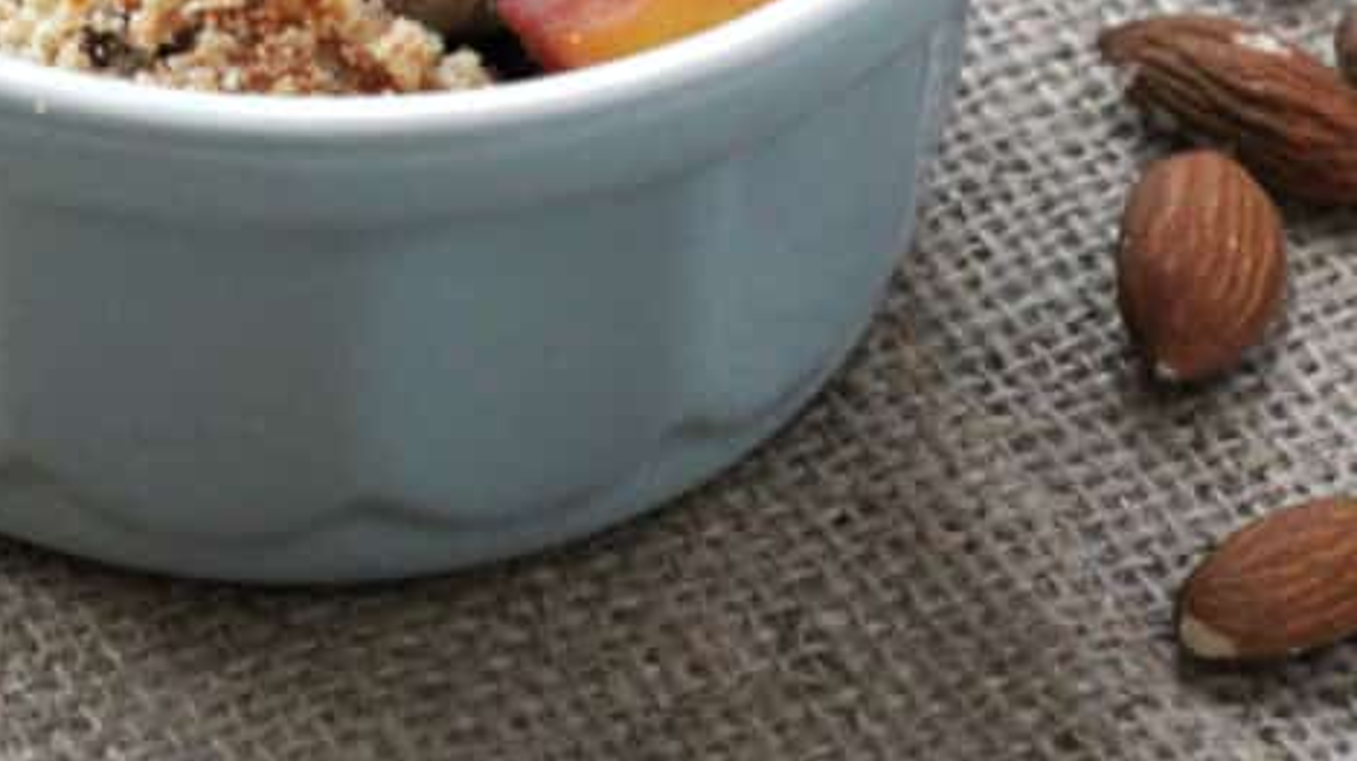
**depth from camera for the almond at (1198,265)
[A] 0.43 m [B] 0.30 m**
[A] 0.43 m

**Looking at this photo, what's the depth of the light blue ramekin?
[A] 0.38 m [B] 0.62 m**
[A] 0.38 m

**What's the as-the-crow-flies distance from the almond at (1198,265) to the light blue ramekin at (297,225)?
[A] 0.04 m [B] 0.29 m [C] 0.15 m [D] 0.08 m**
[D] 0.08 m

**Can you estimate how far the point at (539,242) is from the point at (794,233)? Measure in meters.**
0.02 m.

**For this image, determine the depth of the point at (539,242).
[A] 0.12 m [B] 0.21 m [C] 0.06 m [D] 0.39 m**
[D] 0.39 m

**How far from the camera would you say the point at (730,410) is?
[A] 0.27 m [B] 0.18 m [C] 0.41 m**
[C] 0.41 m

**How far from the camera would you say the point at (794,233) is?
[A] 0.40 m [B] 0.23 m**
[A] 0.40 m

